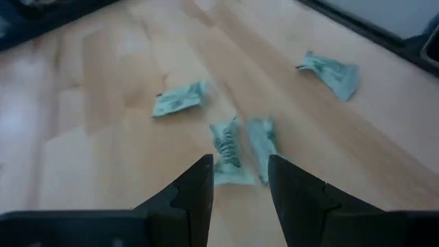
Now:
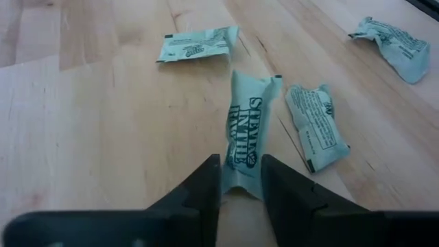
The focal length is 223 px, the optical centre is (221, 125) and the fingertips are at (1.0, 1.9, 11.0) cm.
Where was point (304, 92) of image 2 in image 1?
[256, 125]
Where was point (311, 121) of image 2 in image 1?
[259, 146]
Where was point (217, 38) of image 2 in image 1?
[191, 91]
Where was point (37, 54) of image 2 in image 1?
[70, 125]
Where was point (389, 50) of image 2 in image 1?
[324, 76]
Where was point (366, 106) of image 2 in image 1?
[307, 122]
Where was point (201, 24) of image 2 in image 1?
[182, 80]
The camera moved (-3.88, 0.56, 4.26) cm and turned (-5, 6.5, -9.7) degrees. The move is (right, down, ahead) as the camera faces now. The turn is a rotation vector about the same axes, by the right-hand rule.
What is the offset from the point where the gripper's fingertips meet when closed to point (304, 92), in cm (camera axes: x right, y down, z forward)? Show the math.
Same point in image 1: (256, 125)
Lens distortion: small
Corrected for the turn = (256, 125) rotated by (5, -6.5, 9.7) degrees = (232, 109)
Disparity in x = 232 - 304 = -72 px
Pixels from centre = 232 - 221 = 11 px
Depth = (focal length * move right - pixels from centre * move ahead) / disparity = (223 * (-3.88) - 11 * 4.26) / (-72) = (-865.24 - 46.86) / (-72) = -912.1 / (-72) = 12.7 cm
Right of the camera = (x - centre x) * depth / focal length = (304 - 221) * 12.7 / 223 = 4.7 cm
Down from the camera = (y - centre y) * depth / focal length = (92 - 125) * 12.7 / 223 = -1.9 cm
Offset = (right, down, depth) - fingertips = (4.7, -1.9, 12.7) - (1.0, 1.9, 11.0) = (3.7, -3.8, 1.7) cm
Between the fingers? no
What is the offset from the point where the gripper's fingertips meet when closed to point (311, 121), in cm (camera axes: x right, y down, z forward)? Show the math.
Same point in image 1: (259, 146)
Lens distortion: small
Corrected for the turn = (259, 146) rotated by (5, -6.5, 9.7) degrees = (231, 130)
Disparity in x = 231 - 311 = -80 px
Pixels from centre = 231 - 221 = 10 px
Depth = (focal length * move right - pixels from centre * move ahead) / disparity = (223 * (-3.88) - 10 * 4.26) / (-80) = (-865.24 - 42.6) / (-80) = -907.84 / (-80) = 11.3 cm
Right of the camera = (x - centre x) * depth / focal length = (311 - 221) * 11.3 / 223 = 4.6 cm
Down from the camera = (y - centre y) * depth / focal length = (121 - 125) * 11.3 / 223 = -0.2 cm
Offset = (right, down, depth) - fingertips = (4.6, -0.2, 11.3) - (1.0, 1.9, 11.0) = (3.6, -2.1, 0.3) cm
Between the fingers? no
